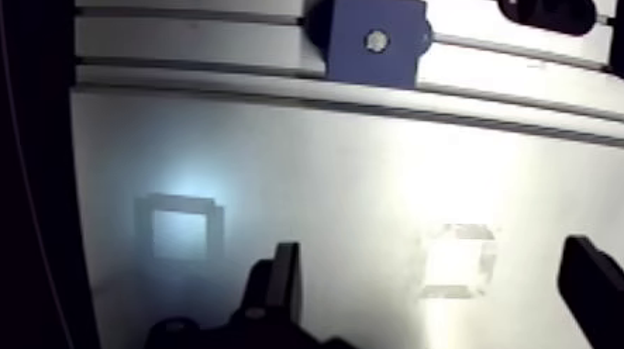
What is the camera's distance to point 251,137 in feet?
1.701

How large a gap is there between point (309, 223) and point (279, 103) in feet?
0.424

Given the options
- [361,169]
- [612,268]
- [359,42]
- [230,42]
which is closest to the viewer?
[612,268]

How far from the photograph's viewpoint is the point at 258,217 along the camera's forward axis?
1.818 feet

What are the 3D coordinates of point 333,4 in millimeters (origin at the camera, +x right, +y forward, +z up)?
(16, 414, 134)

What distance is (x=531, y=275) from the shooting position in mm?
582

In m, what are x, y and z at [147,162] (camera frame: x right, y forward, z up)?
(-0.167, 0.530, 0.013)

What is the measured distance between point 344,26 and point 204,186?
0.728 feet

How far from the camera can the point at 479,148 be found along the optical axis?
52.1 centimetres

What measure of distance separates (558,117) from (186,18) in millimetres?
385

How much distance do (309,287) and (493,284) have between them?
0.211 metres

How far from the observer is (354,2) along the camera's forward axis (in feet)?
1.350

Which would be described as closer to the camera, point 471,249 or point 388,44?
point 388,44

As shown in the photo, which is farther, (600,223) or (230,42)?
(600,223)

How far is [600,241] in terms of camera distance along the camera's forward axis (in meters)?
0.562

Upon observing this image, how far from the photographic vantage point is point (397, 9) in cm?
41.4

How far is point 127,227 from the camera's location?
561mm
